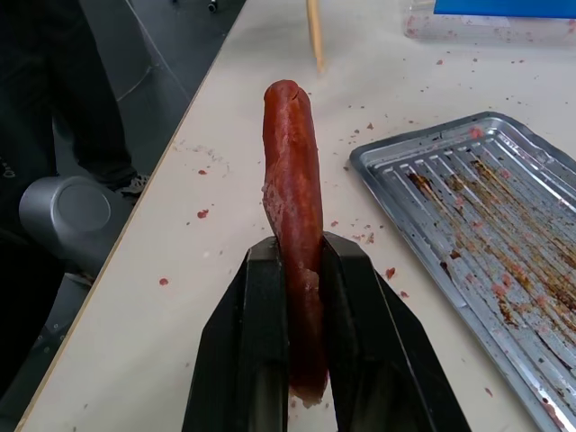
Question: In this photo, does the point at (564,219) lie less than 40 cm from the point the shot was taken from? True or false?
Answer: true

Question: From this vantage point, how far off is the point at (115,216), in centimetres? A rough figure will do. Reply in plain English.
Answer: The point at (115,216) has a depth from the camera of 39 cm.

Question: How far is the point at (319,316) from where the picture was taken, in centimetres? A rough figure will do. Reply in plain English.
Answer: The point at (319,316) appears at a camera distance of 7 cm.

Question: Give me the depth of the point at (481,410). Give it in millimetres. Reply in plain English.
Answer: The point at (481,410) sits 151 mm from the camera.

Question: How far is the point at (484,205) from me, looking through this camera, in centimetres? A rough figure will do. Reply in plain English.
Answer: The point at (484,205) sits 22 cm from the camera.

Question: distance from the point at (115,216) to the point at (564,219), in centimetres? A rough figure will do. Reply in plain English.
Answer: Taking depth into account, the point at (115,216) and the point at (564,219) are 40 cm apart.

